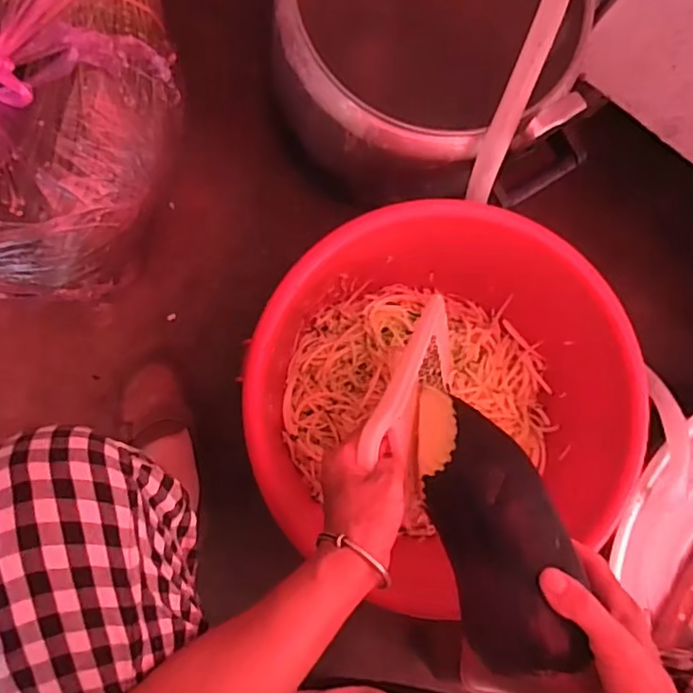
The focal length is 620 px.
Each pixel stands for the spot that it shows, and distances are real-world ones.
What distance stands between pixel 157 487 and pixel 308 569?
11.6 cm

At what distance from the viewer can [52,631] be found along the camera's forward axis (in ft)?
1.027

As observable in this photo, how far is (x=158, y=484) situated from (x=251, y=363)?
0.220 m

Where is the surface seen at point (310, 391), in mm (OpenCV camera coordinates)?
(-47, 58, 799)

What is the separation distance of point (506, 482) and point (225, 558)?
0.398m

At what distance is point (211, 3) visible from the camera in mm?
854

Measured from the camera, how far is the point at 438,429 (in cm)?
51.6

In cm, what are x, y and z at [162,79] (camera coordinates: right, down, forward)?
(-19.7, -28.4, 65.6)

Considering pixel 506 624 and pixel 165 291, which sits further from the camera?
pixel 165 291

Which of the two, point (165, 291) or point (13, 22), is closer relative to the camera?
point (13, 22)

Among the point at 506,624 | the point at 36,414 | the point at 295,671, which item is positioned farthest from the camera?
the point at 36,414

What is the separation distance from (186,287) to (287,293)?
0.267 metres

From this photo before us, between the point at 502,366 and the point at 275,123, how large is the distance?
0.439 metres

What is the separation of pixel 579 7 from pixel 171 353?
596 millimetres

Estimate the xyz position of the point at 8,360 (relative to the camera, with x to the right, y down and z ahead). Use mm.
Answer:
(-435, 18, 777)

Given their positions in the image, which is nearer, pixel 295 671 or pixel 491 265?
pixel 295 671

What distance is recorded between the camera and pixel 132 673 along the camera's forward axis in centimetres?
34.2

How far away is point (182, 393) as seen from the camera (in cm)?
77.4

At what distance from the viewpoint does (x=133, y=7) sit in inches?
25.06

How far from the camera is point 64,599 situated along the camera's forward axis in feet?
1.031

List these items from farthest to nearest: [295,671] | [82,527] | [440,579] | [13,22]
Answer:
[13,22] → [440,579] → [295,671] → [82,527]

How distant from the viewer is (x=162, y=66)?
65.3cm

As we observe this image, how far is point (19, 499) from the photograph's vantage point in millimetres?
319
